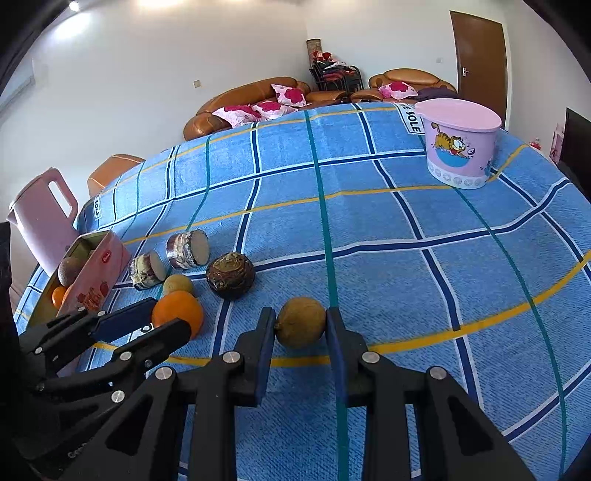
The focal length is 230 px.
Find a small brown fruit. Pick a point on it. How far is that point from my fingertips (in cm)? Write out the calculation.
Where the fingertips would meet: pixel (299, 317), depth ≈ 12.9 cm
Small brown fruit: pixel (300, 322), depth ≈ 10.9 cm
Ahead = object depth − fingertip depth = 10.9 − 12.9 = -2.0 cm
Right of the fingertips ≈ 0.0 cm
Down from the fingertips ≈ -0.3 cm
Distance = √(ahead² + right² + down²) = √((-2.0)² + 0.0² + (-0.3)²) = 2.0 cm
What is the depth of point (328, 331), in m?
0.106
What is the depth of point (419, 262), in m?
0.149
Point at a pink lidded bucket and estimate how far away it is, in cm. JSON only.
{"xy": [460, 146], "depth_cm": 16.6}
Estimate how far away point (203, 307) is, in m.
0.163
